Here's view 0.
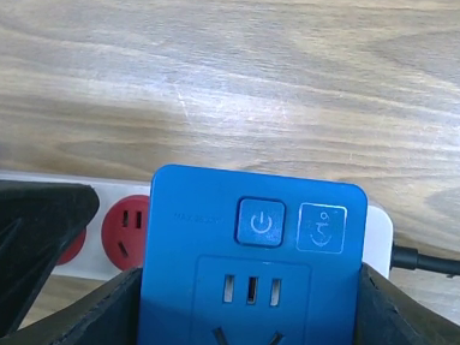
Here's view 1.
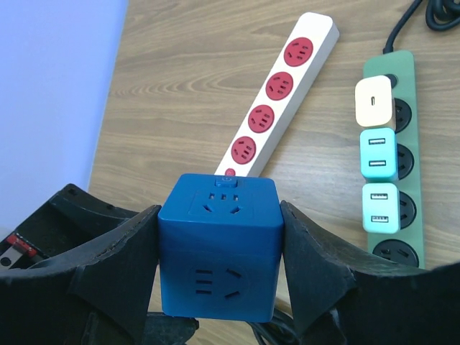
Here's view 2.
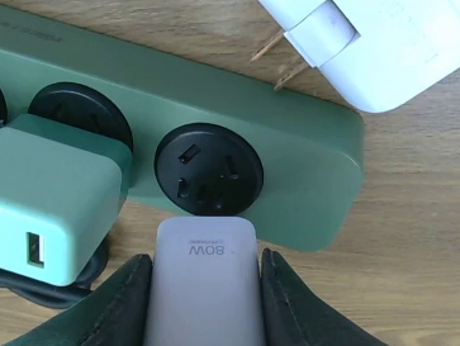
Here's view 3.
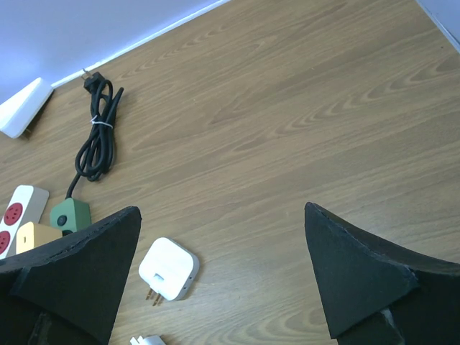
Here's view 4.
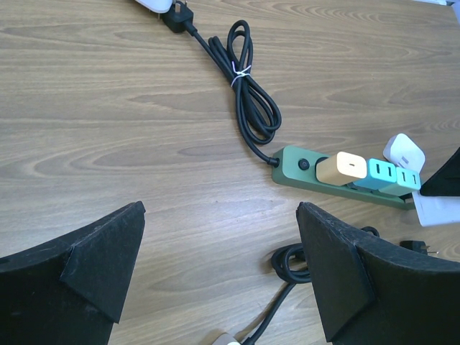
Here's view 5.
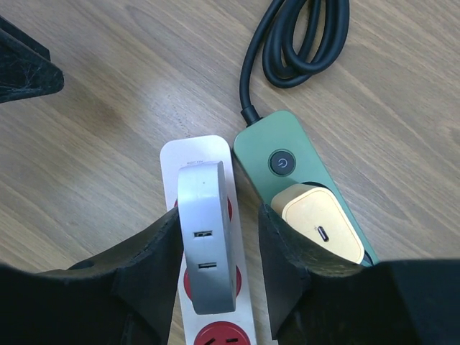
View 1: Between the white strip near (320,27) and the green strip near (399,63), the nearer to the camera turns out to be the green strip.
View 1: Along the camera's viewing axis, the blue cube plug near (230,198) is 0.148 m out.
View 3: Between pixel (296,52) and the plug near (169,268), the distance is 0.338 m.
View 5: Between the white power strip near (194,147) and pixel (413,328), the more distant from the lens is the white power strip near (194,147).
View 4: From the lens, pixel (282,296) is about 0.333 m away.
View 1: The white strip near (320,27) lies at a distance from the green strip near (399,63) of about 0.100 m.
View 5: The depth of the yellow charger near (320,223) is 0.132 m.
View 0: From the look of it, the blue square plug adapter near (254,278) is 0.122 m from the camera.
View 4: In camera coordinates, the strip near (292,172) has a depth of 0.356 m.
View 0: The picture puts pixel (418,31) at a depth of 0.218 m.
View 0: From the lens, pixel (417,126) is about 0.218 m away.
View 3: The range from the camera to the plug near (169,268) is 0.324 m.
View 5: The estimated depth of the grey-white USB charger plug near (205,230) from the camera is 0.108 m.
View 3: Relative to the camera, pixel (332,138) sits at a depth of 0.335 m.
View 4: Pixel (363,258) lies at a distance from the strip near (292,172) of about 0.281 m.
